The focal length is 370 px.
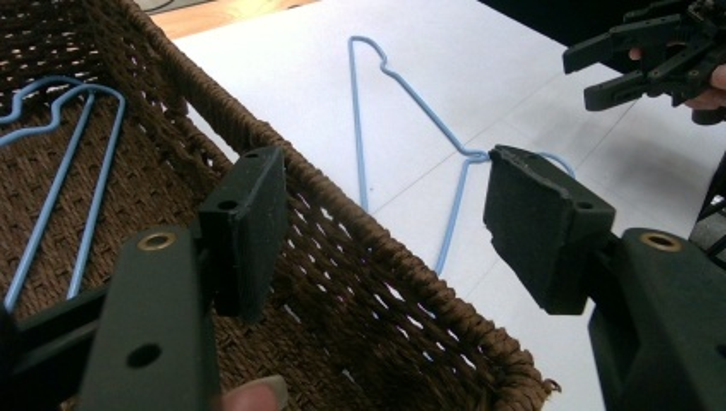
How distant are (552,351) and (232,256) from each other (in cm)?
23.6

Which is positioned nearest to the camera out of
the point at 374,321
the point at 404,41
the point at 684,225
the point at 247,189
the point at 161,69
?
the point at 247,189

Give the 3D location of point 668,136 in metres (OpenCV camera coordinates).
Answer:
(0.356, -0.079, 0.425)

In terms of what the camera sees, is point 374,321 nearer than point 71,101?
Yes

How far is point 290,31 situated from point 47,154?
0.924 ft

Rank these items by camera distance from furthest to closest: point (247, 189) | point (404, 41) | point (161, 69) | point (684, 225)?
1. point (404, 41)
2. point (684, 225)
3. point (161, 69)
4. point (247, 189)

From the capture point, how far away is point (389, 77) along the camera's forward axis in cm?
41.2

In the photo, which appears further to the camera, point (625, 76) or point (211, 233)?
point (625, 76)

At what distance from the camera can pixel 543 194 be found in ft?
0.283

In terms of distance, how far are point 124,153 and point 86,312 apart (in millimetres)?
258

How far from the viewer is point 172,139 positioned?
0.787 feet

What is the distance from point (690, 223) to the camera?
13.36 inches

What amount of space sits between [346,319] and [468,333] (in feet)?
0.233

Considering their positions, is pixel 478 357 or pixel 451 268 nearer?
pixel 478 357

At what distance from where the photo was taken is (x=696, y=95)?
0.936 ft

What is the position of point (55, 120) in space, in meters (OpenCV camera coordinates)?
(-0.210, -0.058, 0.253)

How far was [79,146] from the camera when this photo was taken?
10.93 inches

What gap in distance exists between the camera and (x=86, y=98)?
12.03 inches

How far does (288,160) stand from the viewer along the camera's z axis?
6.15 inches

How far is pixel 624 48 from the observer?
1.101 feet

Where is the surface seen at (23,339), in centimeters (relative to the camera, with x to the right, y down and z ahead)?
(-5.6, 2.2, 6.1)

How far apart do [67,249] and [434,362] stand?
228 mm

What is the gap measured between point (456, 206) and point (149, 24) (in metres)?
0.242
